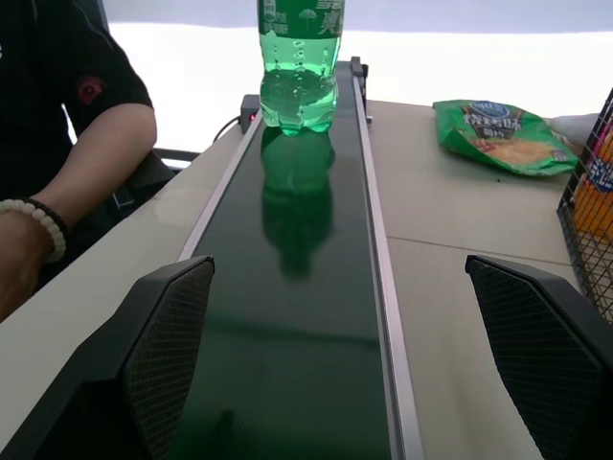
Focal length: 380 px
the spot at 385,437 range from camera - 0.11 m.
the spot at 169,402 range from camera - 0.07 m.
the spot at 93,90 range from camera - 0.55 m.
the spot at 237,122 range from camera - 0.52 m.
